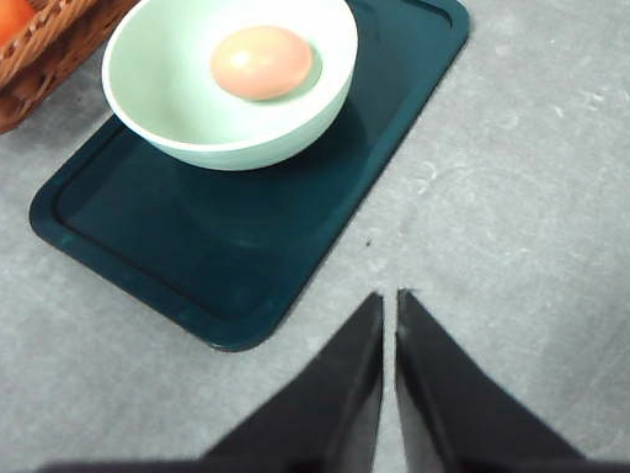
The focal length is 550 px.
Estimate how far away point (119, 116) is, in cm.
27.9
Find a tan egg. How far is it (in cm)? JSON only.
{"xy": [263, 63], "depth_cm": 31.7}
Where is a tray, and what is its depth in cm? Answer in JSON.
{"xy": [293, 239], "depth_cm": 30.5}
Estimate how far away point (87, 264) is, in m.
0.295
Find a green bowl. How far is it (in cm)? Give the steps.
Pixel: (170, 117)
Edge pixels: (108, 41), (349, 85)
Size in the image = √((349 - 108)² + (85 - 41)²) = 245 px
Physical size ≈ 13.6 cm
Depth = focal length × physical size / size in the image = 550 × 13.6 / 245 = 30.5 cm
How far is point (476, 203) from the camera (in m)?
0.317
